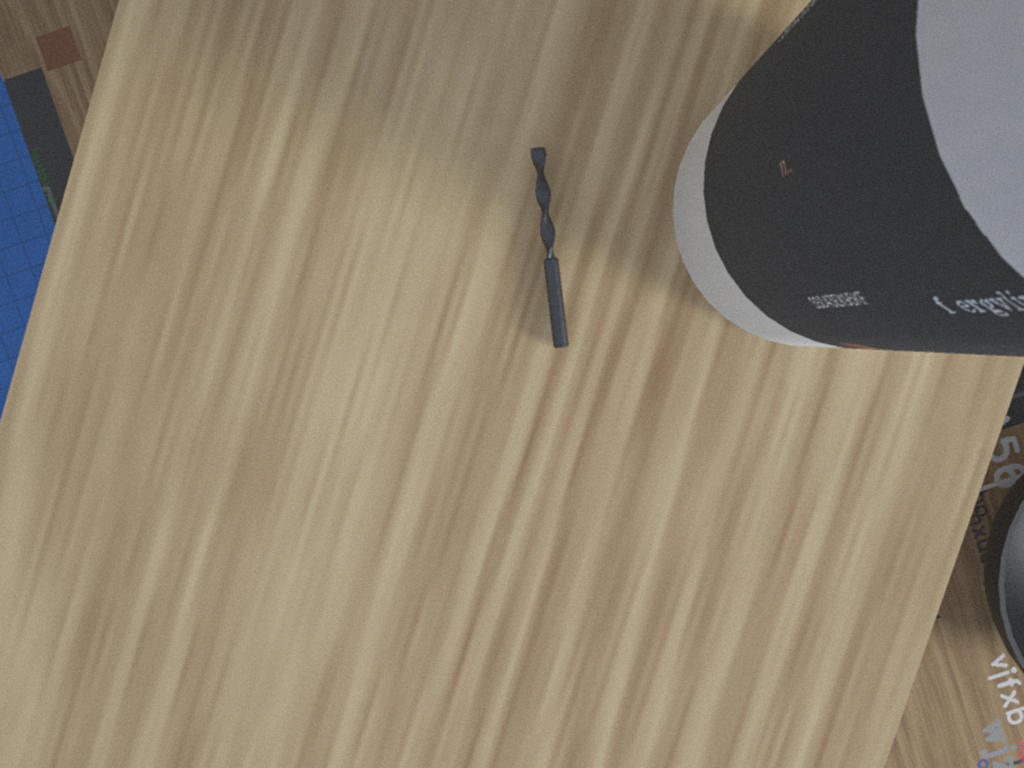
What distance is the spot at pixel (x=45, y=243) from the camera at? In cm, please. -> 129.9 cm
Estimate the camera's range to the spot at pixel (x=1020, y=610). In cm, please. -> 57.8 cm
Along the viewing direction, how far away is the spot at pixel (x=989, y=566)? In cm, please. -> 53.0 cm
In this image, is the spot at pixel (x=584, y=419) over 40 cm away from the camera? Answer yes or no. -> no
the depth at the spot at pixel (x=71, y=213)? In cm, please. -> 24.8 cm
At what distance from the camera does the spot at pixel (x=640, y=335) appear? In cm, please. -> 25.0 cm
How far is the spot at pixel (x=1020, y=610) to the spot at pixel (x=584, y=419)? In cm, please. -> 46.6 cm
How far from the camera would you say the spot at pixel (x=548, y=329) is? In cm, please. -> 25.0 cm
